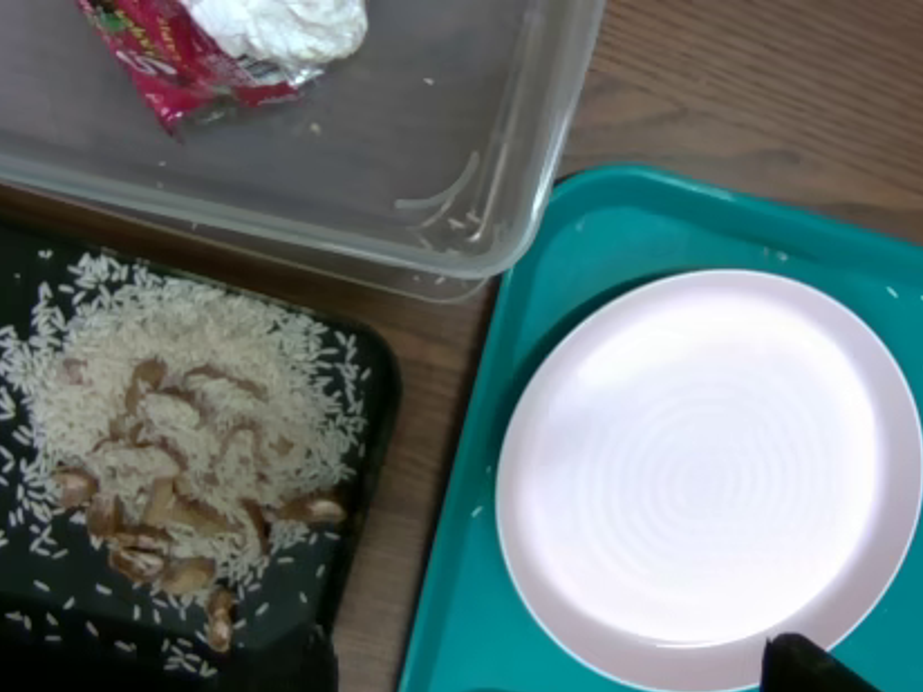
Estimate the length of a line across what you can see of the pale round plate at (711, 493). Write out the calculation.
True size ~ 18.6 cm
Edges: (515, 580), (903, 380)
Size in the image = sqrt((903 - 515)**2 + (580 - 380)**2) = 437 px
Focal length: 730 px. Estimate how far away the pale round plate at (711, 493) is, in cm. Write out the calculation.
Distance from the camera = focal length * true size / size in the image = 730 * 18.6 / 437 = 31.1 cm
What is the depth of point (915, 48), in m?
0.307
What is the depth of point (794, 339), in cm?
30.7
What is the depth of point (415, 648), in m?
0.315
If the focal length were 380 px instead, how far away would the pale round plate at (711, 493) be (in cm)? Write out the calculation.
Distance from the camera = focal length * true size / size in the image = 380 * 18.6 / 437 = 16.2 cm
